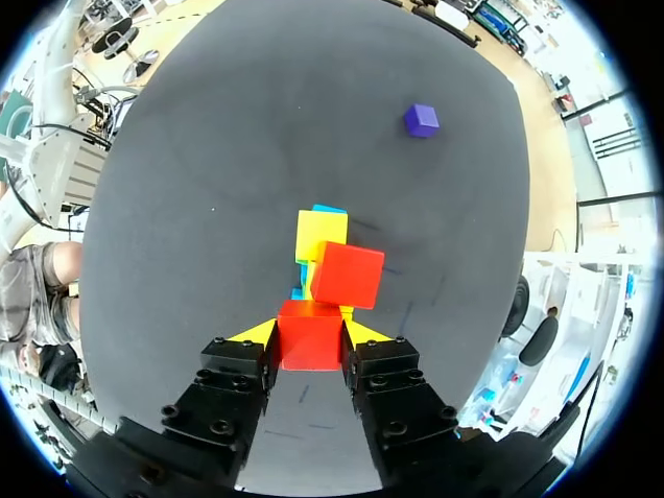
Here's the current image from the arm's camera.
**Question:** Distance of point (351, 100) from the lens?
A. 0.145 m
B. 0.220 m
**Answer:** B

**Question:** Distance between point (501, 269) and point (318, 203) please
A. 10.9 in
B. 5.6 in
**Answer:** A

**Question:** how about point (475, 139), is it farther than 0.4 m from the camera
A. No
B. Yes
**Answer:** A

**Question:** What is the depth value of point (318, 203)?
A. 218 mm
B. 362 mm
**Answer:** A

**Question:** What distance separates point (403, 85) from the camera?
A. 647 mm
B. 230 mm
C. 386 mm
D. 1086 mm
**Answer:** B

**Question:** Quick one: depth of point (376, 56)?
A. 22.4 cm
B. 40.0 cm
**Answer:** A

